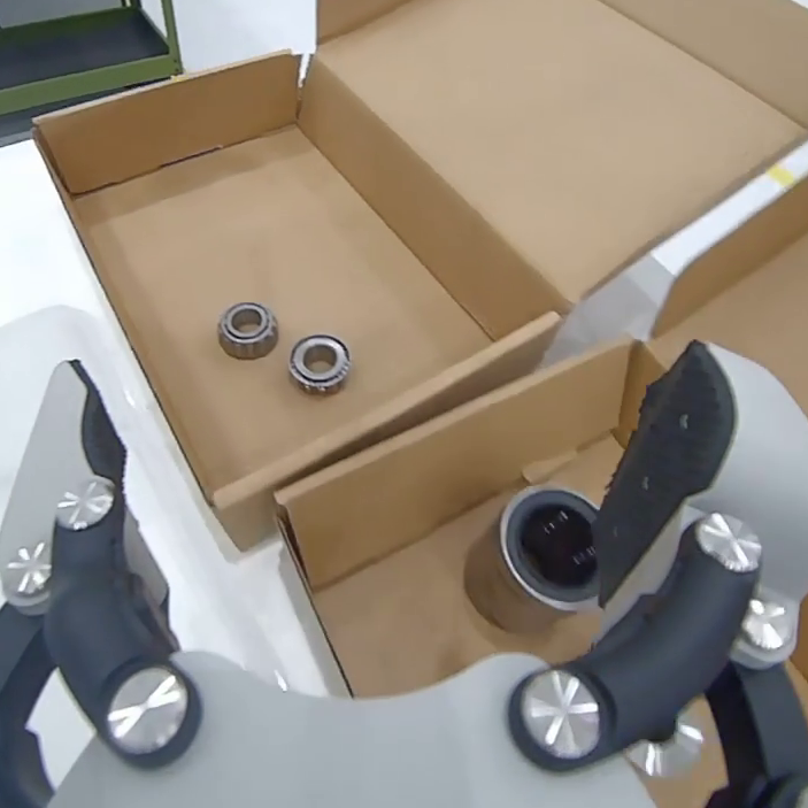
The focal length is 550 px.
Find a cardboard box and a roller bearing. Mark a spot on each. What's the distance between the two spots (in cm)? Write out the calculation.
Cardboard box: at (497, 128), depth: about 37.3 cm
Roller bearing: at (246, 330), depth: about 35.5 cm
Offset across the image: about 21.6 cm
Depth offset = 37.3 - 35.5 = 1.8 cm
Distance = sqrt(offset across the image^2 + depth offset^2) = sqrt(21.6^2 + 1.8^2) = 21.7 cm
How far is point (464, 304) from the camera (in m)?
0.371
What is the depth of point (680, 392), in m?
0.097
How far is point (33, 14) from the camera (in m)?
1.426
